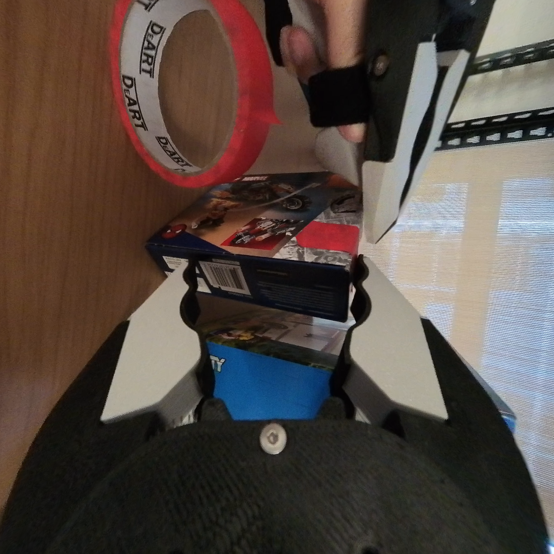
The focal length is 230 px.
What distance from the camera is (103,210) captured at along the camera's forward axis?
14.1 centimetres

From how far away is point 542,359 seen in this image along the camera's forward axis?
15.88 inches

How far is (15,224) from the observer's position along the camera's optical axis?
108 millimetres

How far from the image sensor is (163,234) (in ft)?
0.55

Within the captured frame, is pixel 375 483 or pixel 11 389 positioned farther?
pixel 11 389

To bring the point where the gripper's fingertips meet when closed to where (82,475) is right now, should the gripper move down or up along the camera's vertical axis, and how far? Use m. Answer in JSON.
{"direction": "down", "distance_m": 0.054}

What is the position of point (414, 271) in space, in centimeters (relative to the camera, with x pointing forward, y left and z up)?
(48.8, -28.8, 1.2)

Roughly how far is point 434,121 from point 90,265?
0.21 metres

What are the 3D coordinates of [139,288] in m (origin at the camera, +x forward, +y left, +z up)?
(0.167, 0.099, -0.008)

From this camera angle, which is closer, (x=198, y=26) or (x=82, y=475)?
(x=82, y=475)

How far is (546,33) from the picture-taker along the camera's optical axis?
1.335ft

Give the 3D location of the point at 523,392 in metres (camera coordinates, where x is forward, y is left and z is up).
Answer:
(0.414, -0.439, -0.206)

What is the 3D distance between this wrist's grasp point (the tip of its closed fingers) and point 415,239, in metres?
0.45

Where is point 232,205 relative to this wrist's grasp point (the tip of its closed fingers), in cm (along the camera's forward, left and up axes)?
(2.9, 3.3, 4.3)

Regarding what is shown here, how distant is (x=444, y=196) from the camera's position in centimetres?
46.7

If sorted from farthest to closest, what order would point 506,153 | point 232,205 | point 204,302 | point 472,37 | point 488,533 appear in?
point 506,153 > point 204,302 > point 232,205 > point 472,37 > point 488,533

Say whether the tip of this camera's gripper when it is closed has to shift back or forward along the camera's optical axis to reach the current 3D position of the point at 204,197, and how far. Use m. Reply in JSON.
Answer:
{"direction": "forward", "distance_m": 0.052}

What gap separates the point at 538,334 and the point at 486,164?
1.053 ft

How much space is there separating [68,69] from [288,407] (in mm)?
227

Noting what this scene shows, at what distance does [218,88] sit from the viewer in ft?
0.70

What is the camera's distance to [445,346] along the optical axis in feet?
0.25

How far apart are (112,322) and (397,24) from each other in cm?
20.1

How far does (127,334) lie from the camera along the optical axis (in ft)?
0.26

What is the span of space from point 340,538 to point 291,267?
0.10 meters

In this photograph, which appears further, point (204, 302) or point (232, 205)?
point (204, 302)

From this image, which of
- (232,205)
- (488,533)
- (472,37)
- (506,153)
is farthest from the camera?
(506,153)

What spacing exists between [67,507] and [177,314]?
0.175ft
